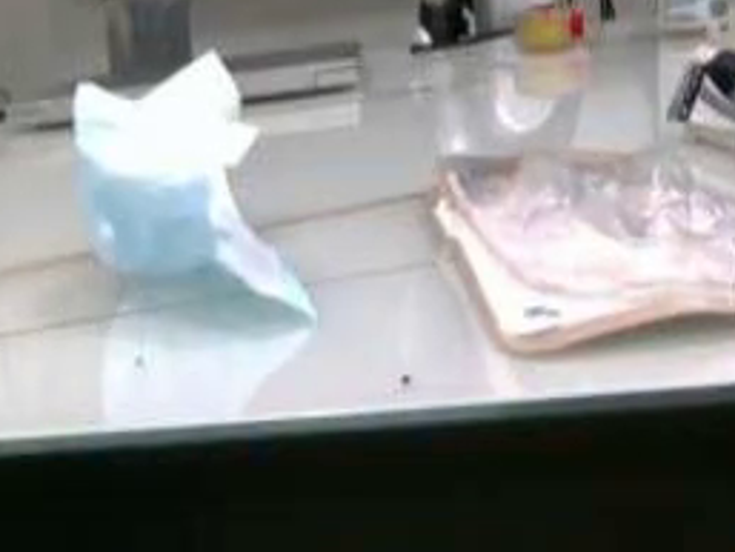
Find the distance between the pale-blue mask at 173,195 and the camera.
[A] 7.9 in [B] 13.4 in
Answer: [B] 13.4 in
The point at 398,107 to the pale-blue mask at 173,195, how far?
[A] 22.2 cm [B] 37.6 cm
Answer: [B] 37.6 cm
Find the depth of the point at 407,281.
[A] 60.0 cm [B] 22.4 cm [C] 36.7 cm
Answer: [C] 36.7 cm
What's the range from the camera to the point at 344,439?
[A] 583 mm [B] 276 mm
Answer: [B] 276 mm
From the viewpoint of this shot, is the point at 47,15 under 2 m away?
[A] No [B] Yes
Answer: [A] No
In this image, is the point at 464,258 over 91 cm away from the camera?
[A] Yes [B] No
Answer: [B] No
